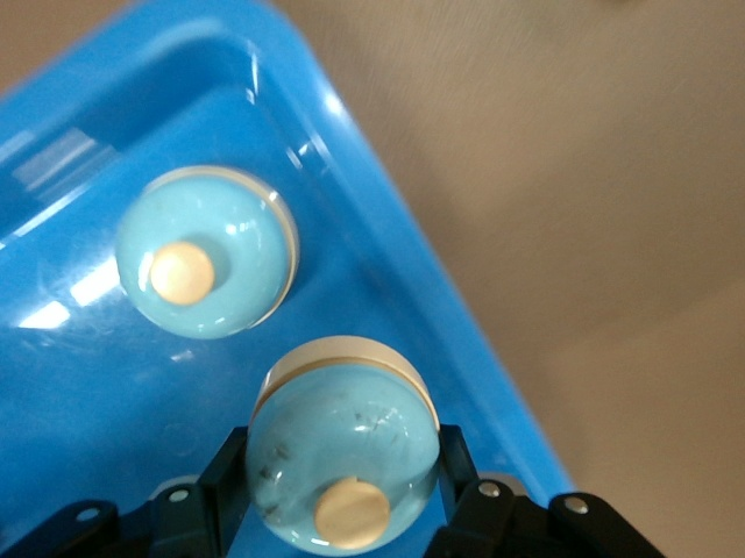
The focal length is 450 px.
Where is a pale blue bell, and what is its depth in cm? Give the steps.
Position in the image: (343, 453)
Edge pixels: (247, 446), (439, 446)
Size in the image = 439 - 247 = 192 px
Physical size: about 5.6 cm
Distance = focal length * physical size / size in the image = 450 * 5.6 / 192 = 13.1 cm
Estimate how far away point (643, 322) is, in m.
0.20
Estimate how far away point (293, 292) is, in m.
0.18
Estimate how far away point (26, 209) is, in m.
0.17
